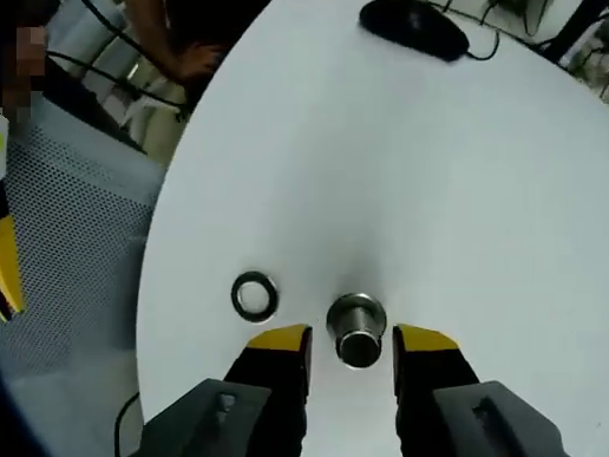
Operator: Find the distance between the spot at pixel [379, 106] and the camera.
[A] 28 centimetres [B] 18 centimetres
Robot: [B]
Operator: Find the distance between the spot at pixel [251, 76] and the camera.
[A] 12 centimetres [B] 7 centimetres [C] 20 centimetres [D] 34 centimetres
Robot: [C]
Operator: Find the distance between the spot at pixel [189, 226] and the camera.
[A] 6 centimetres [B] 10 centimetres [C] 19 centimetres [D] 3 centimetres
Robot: [C]
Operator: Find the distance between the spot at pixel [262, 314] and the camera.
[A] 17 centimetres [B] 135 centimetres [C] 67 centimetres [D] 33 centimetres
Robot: [A]
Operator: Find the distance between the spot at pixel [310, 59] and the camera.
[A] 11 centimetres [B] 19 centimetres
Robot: [B]
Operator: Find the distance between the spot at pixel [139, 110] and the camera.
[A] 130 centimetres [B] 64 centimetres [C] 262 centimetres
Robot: [A]
